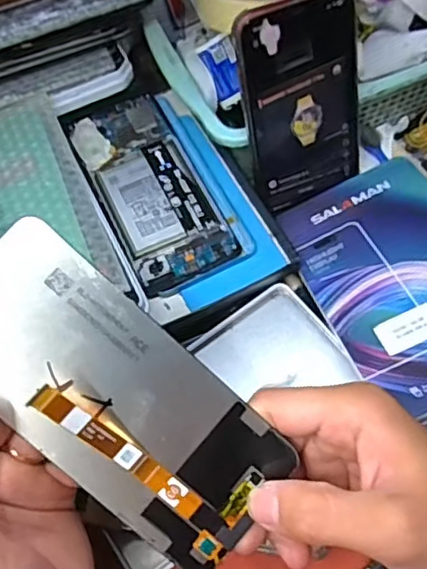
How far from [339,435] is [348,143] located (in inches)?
9.15

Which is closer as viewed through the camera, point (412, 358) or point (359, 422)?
point (359, 422)

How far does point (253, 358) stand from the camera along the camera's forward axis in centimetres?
39.1

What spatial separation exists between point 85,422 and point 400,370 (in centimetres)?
18.1

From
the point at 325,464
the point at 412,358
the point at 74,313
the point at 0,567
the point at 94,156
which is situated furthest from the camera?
the point at 94,156

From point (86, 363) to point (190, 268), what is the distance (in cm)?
15.6

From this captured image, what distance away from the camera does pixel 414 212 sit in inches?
15.56

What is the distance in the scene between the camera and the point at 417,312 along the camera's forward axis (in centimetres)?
34.7

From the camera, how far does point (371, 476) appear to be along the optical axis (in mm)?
252

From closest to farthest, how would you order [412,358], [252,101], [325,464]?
[325,464], [412,358], [252,101]

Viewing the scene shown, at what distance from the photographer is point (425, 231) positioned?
1.255ft

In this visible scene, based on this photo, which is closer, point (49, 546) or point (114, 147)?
point (49, 546)

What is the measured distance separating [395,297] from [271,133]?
0.433 ft

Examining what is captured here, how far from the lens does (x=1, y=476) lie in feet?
0.859

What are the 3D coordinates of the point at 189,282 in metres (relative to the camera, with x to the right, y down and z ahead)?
(-0.016, -0.001, 0.397)

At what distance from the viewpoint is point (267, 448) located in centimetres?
26.2

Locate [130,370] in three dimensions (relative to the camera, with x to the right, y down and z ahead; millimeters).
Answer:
(-35, 36, 251)

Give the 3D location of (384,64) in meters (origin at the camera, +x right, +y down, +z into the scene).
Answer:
(0.122, -0.156, 0.452)

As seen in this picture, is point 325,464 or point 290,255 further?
point 290,255

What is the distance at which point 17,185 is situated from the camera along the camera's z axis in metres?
0.385

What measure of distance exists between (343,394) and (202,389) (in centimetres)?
6.1

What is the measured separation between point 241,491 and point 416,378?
12.2cm

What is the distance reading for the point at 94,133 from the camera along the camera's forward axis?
44.4 cm
